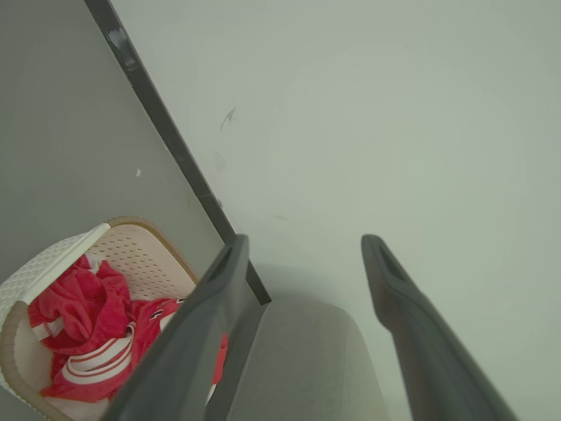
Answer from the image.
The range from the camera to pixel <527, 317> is 0.64 metres.
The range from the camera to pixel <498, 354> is 0.75 metres.
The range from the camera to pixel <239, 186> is 0.68 metres.
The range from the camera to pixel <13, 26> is 0.40 metres.
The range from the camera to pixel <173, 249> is 0.43 metres.
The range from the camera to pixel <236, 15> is 0.47 metres.
